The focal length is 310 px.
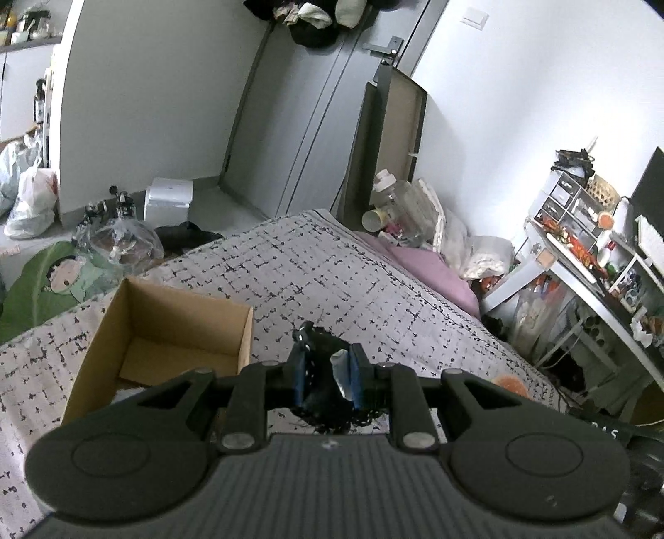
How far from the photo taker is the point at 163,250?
1.02m

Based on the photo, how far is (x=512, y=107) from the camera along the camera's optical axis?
0.77m

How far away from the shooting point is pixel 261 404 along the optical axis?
0.07 metres

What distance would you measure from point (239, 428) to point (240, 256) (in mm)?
463

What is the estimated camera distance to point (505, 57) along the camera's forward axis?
70.9cm

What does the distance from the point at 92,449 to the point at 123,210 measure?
49.69 inches

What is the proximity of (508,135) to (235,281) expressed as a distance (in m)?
0.95

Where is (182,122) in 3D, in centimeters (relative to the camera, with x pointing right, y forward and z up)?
(-65.5, 115.1, 69.9)

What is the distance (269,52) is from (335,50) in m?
0.38

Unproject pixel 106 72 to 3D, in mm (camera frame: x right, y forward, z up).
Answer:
(-790, 691, 729)

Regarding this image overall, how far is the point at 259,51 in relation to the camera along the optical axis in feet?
3.87

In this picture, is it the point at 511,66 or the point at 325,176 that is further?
the point at 325,176

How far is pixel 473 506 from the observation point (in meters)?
0.04

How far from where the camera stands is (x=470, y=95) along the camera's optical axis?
0.84 m

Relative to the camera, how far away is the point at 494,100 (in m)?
0.80

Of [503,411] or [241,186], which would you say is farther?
[241,186]

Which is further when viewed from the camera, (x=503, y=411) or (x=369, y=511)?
(x=503, y=411)

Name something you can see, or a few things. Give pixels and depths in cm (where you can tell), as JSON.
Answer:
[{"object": "cluttered desk", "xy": [598, 269]}, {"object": "burger", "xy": [508, 384]}, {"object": "open cardboard box", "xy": [166, 328], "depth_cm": 32.1}, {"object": "patterned bed cover", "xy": [332, 273], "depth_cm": 56.3}, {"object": "upright board", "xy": [386, 144], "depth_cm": 81.4}, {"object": "white box", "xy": [168, 198], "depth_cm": 111.4}]
